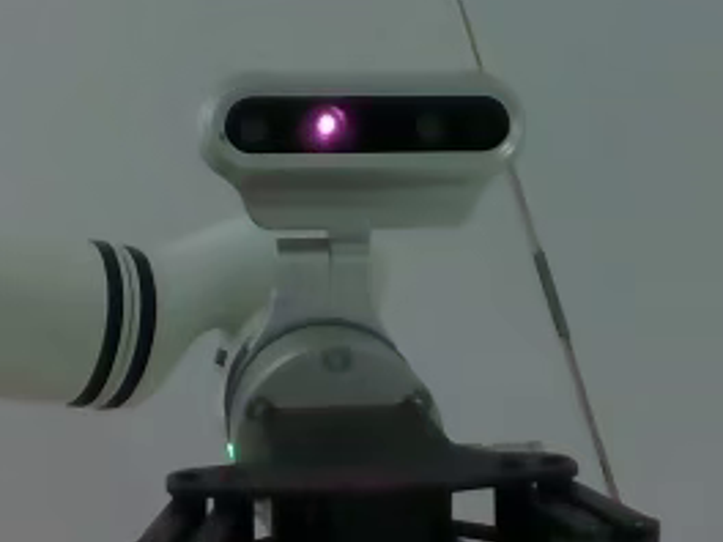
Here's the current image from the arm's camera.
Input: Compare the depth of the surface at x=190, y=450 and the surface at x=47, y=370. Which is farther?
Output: surface at x=190, y=450
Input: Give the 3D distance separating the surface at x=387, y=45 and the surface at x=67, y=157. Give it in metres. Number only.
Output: 0.155
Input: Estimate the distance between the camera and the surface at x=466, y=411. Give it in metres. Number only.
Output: 0.798
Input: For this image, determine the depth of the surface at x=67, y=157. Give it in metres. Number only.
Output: 0.754
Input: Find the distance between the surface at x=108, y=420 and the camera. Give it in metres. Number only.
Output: 0.777
